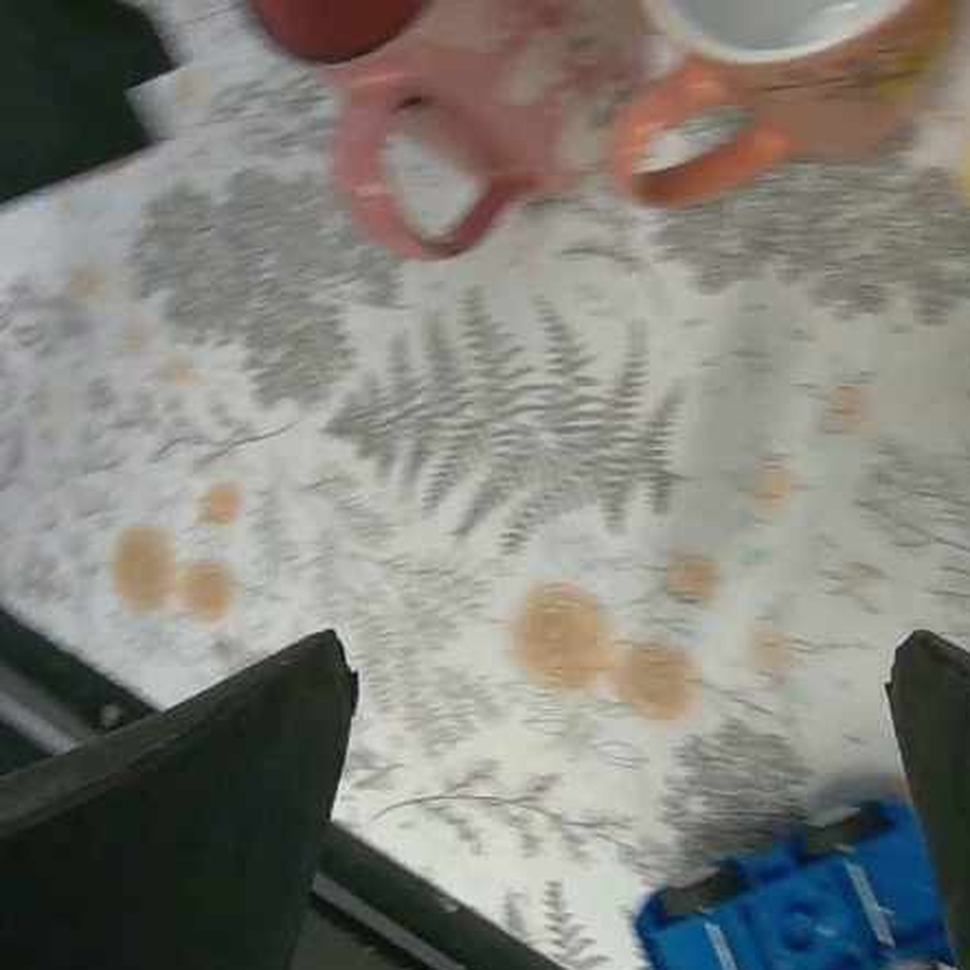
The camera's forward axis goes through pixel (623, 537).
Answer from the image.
**Question:** Using camera axes x forward, y left, z up, what displacement in cm would take the gripper's fingertips to the blue toy car?
**Answer:** (14.6, -5.5, -10.5)

**Question:** pos of the tall patterned mug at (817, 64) relative to cam, x forward, y left, z up, in cm
**Answer:** (22.6, -4.6, 11.3)

